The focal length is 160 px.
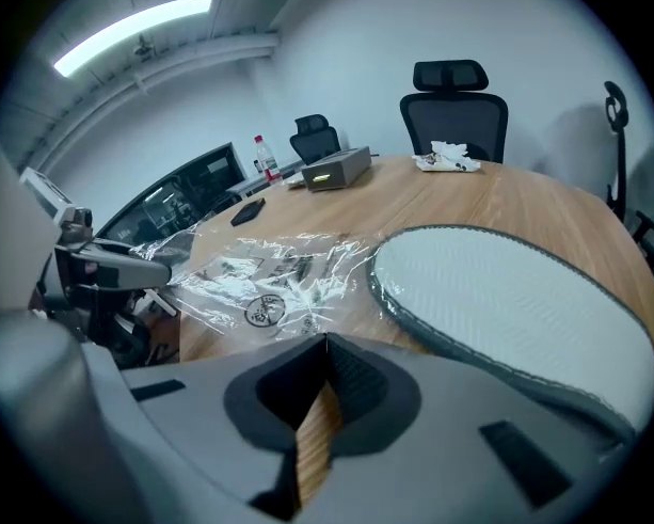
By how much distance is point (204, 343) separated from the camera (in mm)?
135

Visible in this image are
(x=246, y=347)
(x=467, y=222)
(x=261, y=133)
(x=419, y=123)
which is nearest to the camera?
(x=246, y=347)

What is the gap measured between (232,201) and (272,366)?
2.415 meters

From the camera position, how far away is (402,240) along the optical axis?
0.127 metres

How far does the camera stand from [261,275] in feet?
0.629

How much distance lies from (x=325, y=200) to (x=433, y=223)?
0.753ft

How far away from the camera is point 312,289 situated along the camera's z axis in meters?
0.155

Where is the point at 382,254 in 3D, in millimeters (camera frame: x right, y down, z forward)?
(44, -6, 123)

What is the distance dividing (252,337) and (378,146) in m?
1.757

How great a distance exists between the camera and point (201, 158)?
174.3 cm

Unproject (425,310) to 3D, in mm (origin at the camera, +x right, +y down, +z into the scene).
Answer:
(55, 27, 82)

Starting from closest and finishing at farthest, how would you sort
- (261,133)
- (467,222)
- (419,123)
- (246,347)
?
1. (246,347)
2. (467,222)
3. (419,123)
4. (261,133)

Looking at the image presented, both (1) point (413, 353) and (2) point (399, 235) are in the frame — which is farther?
(2) point (399, 235)

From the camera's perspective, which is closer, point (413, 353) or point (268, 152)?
point (413, 353)

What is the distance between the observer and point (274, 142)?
7.094ft

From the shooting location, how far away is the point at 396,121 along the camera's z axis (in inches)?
40.61

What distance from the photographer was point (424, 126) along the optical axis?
565mm

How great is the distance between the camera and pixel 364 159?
43.7 cm

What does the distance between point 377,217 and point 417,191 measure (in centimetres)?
11.7

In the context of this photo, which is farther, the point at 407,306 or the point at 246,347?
the point at 246,347

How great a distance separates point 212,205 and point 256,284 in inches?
109.00

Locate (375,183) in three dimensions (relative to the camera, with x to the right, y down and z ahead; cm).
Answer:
(11.3, -18.5, 34.7)

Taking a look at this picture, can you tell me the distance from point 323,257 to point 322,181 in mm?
267
